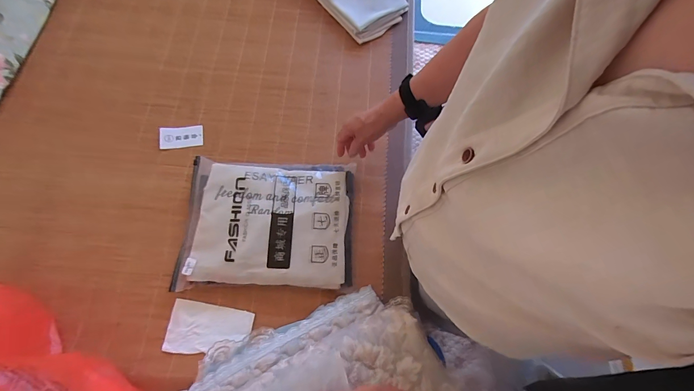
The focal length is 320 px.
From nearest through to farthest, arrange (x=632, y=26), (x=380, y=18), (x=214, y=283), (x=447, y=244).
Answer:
(x=632, y=26) < (x=447, y=244) < (x=214, y=283) < (x=380, y=18)

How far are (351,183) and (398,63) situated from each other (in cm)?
36.6

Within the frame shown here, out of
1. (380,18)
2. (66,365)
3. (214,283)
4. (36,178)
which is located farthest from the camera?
(380,18)

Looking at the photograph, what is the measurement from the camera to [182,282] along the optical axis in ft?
1.965

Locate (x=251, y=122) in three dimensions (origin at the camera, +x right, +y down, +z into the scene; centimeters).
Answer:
(-22.2, -17.1, 75.8)

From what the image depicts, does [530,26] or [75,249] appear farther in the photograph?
[75,249]

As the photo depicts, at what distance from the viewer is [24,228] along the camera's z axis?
65.5 cm

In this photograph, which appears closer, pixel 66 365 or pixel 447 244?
pixel 447 244

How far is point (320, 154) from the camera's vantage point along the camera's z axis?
0.725m

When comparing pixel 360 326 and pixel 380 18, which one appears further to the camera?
pixel 380 18

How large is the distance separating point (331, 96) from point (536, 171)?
2.190ft

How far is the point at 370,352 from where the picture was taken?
1.644 feet

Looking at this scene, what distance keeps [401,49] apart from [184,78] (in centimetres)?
55.5

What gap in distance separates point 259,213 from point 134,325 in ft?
1.007

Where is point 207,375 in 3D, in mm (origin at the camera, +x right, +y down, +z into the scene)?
(-230, 298, 536)

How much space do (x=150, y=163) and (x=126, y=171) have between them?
0.049m

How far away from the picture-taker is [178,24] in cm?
86.8

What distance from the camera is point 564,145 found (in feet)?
0.605

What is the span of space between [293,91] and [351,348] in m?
0.587

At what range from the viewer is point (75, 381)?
451mm

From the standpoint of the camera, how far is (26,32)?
31.59 inches

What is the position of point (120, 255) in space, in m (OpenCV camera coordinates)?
(-0.447, 0.118, 0.640)

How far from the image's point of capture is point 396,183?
70.7 cm
